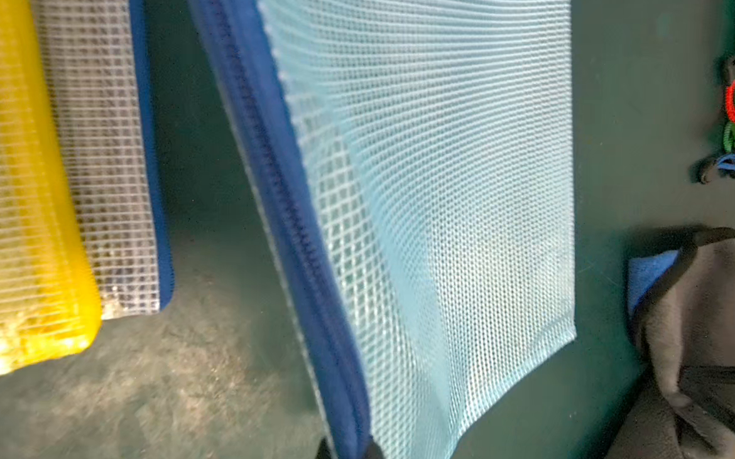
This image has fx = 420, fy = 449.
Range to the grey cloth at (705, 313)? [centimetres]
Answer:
29.9 cm.
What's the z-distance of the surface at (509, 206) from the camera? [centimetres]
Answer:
20.4 cm.
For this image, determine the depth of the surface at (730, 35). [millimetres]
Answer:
296 mm.
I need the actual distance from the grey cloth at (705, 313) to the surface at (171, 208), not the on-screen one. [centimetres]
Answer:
34.6 cm.
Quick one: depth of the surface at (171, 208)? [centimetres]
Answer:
14.2 cm.
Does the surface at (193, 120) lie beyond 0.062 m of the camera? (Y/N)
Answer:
Y.
